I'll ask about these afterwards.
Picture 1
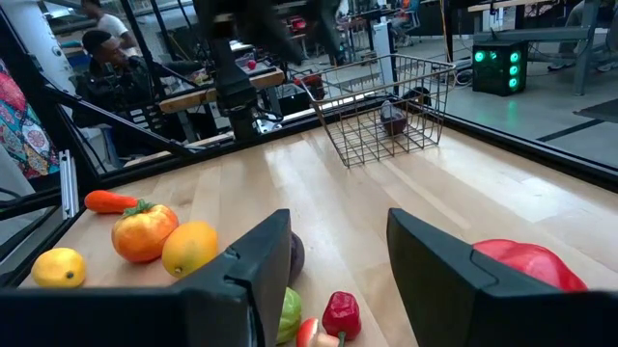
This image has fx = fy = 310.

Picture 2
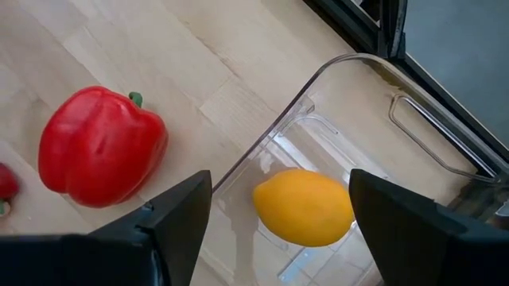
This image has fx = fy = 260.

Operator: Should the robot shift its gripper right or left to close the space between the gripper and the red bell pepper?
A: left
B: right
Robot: A
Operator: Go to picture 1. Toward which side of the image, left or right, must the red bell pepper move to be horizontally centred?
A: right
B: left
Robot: B
